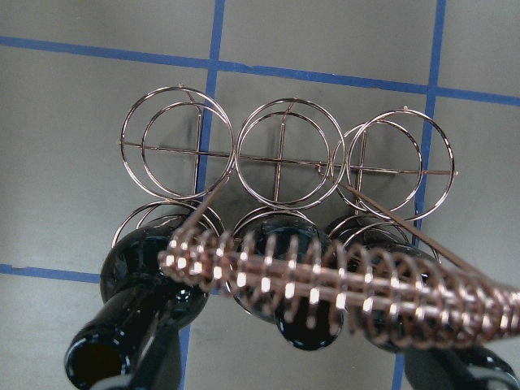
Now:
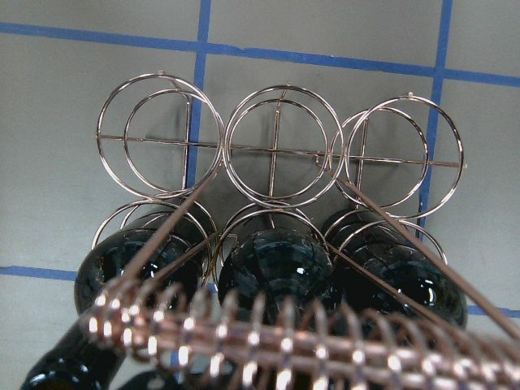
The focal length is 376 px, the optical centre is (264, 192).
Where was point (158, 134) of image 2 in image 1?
[171, 144]
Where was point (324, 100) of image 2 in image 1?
[328, 112]
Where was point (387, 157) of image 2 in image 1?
[384, 167]
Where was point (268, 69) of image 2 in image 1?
[274, 85]
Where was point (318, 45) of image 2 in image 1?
[320, 64]
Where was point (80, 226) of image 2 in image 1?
[94, 229]
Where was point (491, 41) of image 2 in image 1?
[480, 62]
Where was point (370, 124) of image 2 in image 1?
[369, 137]
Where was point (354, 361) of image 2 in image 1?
moved
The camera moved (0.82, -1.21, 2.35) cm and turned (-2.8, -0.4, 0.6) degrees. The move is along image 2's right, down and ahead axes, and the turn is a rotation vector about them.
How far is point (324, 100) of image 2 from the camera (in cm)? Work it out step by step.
In image 1: (328, 112)
Lens distortion: small
Corrected for the turn = (328, 112) rotated by (2.8, 0.4, -0.6) degrees = (331, 92)
Parallax in y = 92 - 100 = -8 px, too small to triangulate
Depth by eye: about 36.7 cm
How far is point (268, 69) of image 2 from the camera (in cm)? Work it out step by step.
In image 1: (274, 85)
Lens distortion: small
Corrected for the turn = (274, 85) rotated by (2.8, 0.4, -0.6) degrees = (276, 65)
Parallax in x = 276 - 268 = 8 px, too small to triangulate
Depth by eye: about 36.6 cm
